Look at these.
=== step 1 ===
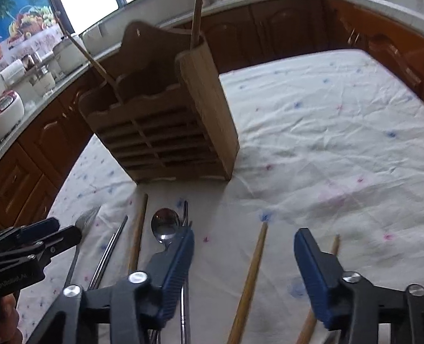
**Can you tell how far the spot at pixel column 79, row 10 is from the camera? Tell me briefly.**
About 160.9 centimetres.

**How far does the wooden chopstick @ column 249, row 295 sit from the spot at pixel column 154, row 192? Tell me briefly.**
About 16.2 centimetres apart.

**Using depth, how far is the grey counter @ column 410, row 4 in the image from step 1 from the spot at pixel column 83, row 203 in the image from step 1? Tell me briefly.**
Estimated: 73.6 centimetres.

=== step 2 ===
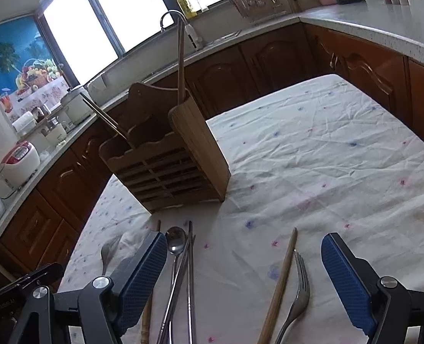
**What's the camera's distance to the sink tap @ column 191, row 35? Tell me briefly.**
153.5 centimetres from the camera.

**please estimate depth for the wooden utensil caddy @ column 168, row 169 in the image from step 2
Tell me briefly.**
About 28.7 centimetres from the camera.

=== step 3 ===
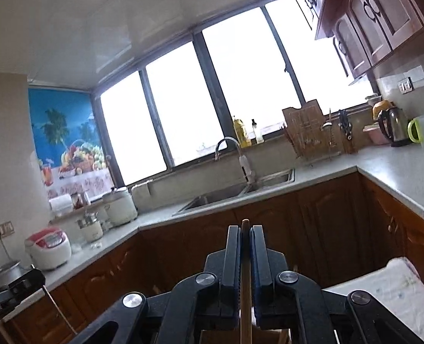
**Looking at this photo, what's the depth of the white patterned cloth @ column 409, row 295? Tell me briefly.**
About 26.8 centimetres from the camera.

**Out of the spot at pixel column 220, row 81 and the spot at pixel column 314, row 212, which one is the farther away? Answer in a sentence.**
The spot at pixel column 220, row 81 sits farther back.

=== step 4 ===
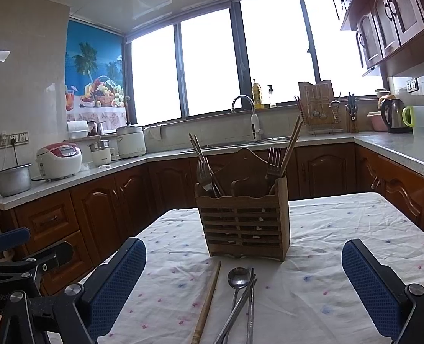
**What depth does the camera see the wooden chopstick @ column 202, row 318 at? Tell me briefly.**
Somewhere near 24.4 centimetres.

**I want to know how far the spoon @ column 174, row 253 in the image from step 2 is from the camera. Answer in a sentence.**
It's about 26.6 centimetres away.

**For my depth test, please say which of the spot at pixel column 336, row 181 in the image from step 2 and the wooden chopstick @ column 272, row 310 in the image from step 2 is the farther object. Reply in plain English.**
The spot at pixel column 336, row 181 in the image from step 2.

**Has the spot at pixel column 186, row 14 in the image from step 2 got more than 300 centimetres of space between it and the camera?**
No.

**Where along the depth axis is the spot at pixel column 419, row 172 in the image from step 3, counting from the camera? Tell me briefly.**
53.0 centimetres or so.

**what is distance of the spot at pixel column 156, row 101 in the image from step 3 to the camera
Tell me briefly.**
221.3 centimetres from the camera.

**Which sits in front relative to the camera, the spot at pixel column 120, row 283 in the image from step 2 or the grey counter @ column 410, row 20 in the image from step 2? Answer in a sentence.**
The closer one is the spot at pixel column 120, row 283 in the image from step 2.

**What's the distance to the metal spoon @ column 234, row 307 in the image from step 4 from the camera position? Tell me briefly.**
Maybe 25.8 centimetres.

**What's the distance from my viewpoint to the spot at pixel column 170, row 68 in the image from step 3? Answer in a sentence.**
The spot at pixel column 170, row 68 in the image from step 3 sits about 211.9 centimetres away.

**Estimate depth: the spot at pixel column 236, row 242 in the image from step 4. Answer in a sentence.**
The depth is 37.0 centimetres.

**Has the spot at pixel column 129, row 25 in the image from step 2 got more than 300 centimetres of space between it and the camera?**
No.

